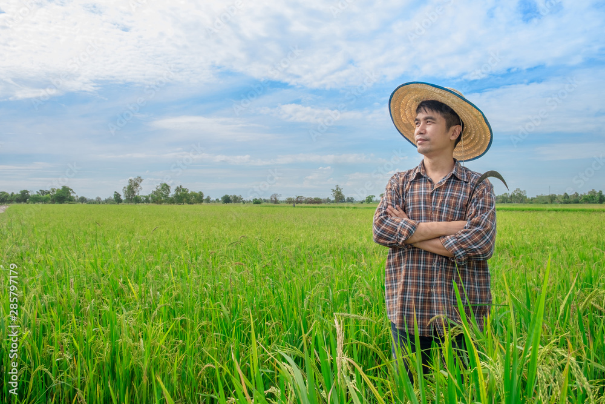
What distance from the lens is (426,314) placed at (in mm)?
2256

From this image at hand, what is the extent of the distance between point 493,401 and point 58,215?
25416 millimetres

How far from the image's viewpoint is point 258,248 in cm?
677

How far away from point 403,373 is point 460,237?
4.06 feet

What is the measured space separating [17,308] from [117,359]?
68.6 inches

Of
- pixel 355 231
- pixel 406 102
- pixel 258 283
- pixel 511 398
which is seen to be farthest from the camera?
pixel 355 231

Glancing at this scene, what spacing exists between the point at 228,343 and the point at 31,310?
1861mm

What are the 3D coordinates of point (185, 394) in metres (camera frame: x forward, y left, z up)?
(2.14, 0.72, -1.18)

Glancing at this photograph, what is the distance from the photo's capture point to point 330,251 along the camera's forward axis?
283 inches

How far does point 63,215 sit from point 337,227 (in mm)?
18110

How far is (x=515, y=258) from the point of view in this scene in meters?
6.31

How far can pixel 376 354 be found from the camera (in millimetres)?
2857

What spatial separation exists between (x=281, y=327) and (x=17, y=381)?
1.85m

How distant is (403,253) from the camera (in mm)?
2436

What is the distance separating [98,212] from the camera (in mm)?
26953

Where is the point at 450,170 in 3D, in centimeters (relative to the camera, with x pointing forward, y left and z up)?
(244, -104, 22)

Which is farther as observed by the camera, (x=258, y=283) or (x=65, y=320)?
(x=258, y=283)

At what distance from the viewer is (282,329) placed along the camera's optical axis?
2855 mm

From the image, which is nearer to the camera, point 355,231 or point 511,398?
point 511,398

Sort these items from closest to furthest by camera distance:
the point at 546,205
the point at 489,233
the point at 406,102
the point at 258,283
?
1. the point at 489,233
2. the point at 406,102
3. the point at 258,283
4. the point at 546,205

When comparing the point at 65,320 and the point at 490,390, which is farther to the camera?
the point at 65,320

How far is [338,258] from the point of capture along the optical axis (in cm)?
603

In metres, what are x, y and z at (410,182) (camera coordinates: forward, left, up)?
(2.53, -0.79, 0.14)
